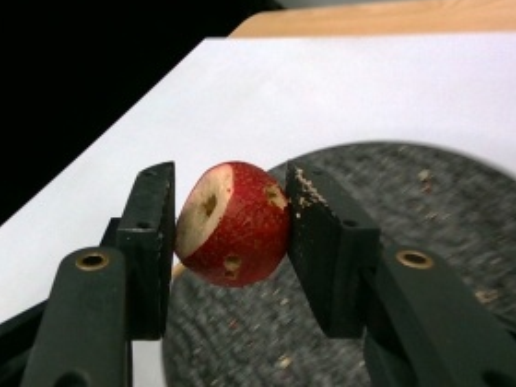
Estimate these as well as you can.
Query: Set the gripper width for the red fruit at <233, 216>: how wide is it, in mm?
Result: Somewhere near 26 millimeters.
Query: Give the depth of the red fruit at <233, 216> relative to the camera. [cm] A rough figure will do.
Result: Looks like 9 centimeters.
